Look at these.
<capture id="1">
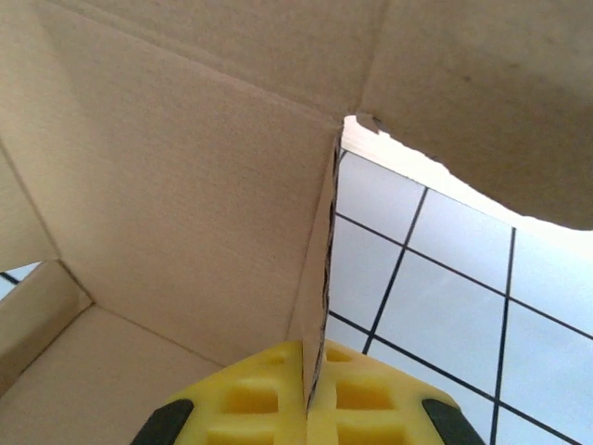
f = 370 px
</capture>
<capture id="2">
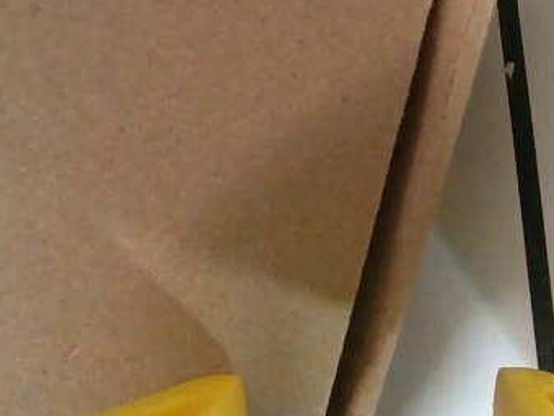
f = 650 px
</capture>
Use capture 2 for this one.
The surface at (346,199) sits 9.1 cm from the camera.
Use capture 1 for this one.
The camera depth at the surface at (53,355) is 23.0 cm.
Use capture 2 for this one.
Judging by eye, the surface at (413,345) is 11.9 cm from the camera.
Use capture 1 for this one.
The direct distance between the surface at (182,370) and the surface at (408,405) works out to 20.4 cm.
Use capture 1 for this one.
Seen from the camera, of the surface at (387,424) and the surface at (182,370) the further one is the surface at (182,370).
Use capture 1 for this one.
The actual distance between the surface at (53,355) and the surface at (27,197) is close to 11.8 cm.
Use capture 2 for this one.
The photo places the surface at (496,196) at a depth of 10.2 cm.
